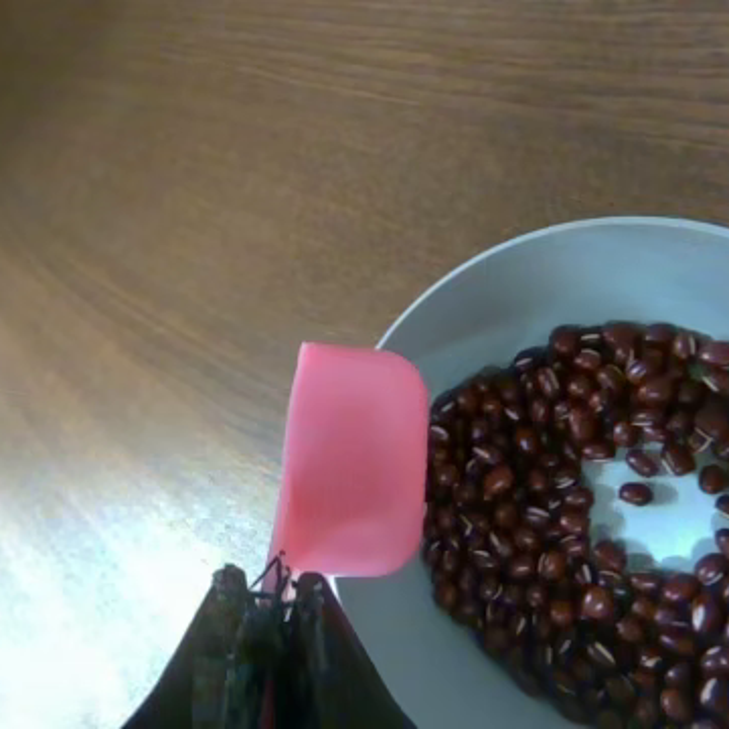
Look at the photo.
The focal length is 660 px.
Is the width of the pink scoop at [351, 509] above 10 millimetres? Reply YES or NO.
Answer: YES
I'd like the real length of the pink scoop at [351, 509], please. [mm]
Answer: Roughly 39 millimetres.
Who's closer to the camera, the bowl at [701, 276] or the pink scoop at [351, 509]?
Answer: Going with the pink scoop.
